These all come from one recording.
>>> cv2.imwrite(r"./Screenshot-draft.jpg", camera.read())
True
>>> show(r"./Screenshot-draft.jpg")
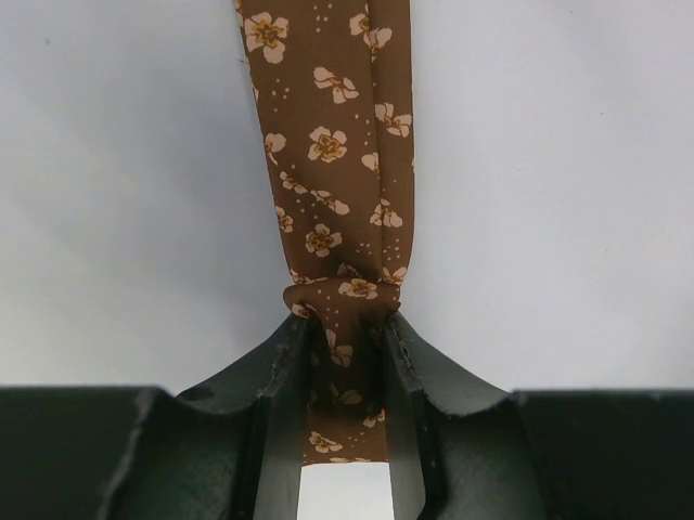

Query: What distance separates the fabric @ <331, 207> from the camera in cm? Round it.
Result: Looks like 12 centimetres.
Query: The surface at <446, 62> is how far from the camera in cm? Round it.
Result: It's 12 centimetres away.
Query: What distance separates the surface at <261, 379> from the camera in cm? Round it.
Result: Estimated at 8 centimetres.
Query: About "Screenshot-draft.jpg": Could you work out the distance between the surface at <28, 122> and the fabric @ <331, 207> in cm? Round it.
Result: My estimate is 10 centimetres.
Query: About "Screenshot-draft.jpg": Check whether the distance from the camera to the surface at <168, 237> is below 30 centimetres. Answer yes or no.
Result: Yes
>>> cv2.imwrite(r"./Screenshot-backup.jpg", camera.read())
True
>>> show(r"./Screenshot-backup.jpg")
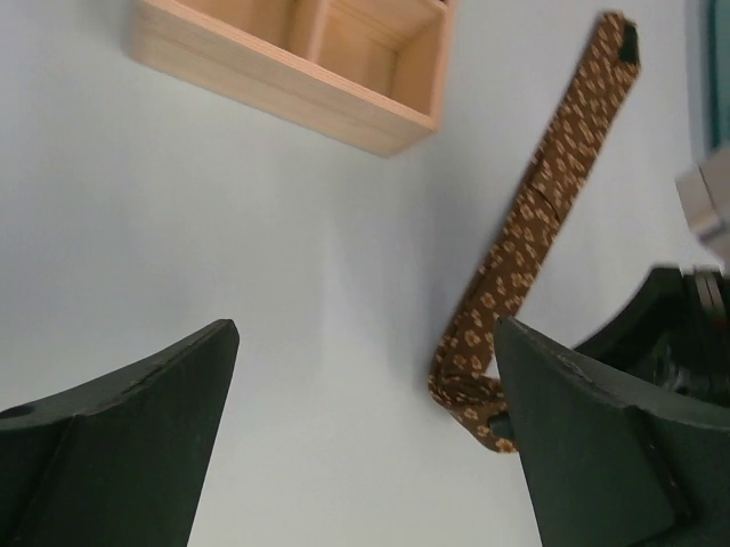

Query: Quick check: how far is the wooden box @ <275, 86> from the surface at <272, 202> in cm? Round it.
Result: Roughly 6 centimetres.
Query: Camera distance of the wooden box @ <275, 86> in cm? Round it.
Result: I'd estimate 23 centimetres.
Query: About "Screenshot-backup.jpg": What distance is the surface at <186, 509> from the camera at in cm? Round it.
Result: Maybe 11 centimetres.
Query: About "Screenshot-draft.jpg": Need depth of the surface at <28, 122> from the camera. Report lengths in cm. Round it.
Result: Maybe 13 centimetres.
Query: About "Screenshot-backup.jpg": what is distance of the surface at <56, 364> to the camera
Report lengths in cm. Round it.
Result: The depth is 20 centimetres.
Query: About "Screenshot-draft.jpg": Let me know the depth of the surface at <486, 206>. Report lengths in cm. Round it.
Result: Its depth is about 14 centimetres.
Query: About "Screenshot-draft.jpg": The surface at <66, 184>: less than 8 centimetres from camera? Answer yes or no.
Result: No
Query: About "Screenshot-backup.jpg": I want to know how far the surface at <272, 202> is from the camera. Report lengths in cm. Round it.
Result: 26 centimetres, roughly.
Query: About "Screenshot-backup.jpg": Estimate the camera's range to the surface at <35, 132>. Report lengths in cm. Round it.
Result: I'd estimate 21 centimetres.
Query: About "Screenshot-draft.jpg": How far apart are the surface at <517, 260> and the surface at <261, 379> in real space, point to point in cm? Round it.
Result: About 10 centimetres, straight-line.
